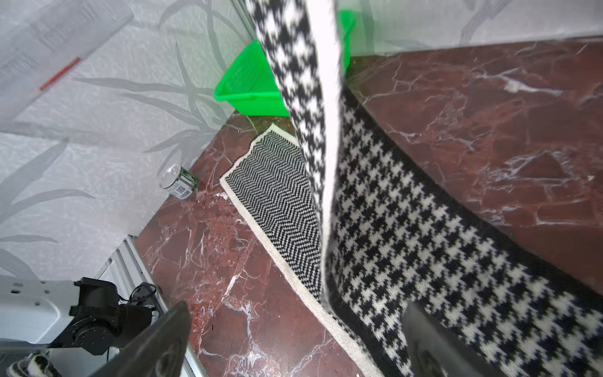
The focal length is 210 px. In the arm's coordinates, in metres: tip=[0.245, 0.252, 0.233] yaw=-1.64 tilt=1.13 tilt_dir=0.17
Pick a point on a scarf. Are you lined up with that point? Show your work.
Scarf: pixel (407, 212)
Going straight down, the gripper lands at: (375, 336)
Gap right in the image: about 0.072 m
Gap up in the image: about 0.138 m
Image right, in the arm's axes = (cos(yaw), sin(yaw)) = (cos(-1.64), sin(-1.64)) = (-0.069, -0.998)
Image up, in the arm's axes = (-sin(yaw), cos(yaw)) = (0.998, -0.069)
Move = gap right * image right + gap up * image up = 0.072 * (-0.069, -0.998) + 0.138 * (0.998, -0.069) = (0.133, -0.081) m
Goal = tip + move = (0.245, 0.252) + (0.133, -0.081) = (0.378, 0.171) m
Length of the move = sqrt(0.133^2 + (-0.081)^2) = 0.156 m
Lined up (within 0.02 m)? 0.156 >= 0.02, so no
